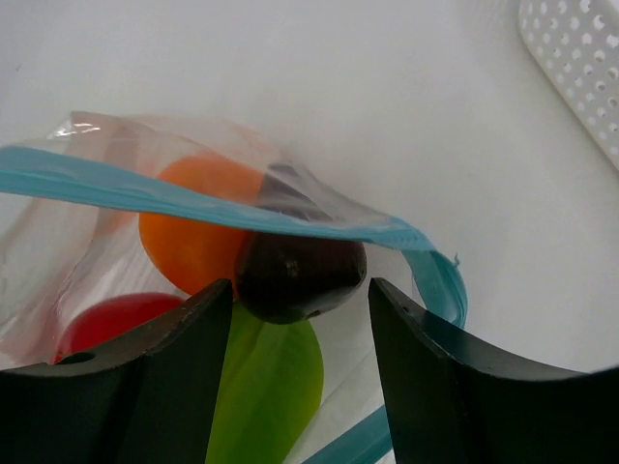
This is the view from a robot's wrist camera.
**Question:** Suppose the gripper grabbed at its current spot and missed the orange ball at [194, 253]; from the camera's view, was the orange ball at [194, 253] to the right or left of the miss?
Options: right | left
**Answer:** left

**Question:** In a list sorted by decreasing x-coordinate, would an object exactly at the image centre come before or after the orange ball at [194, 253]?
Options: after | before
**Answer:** before

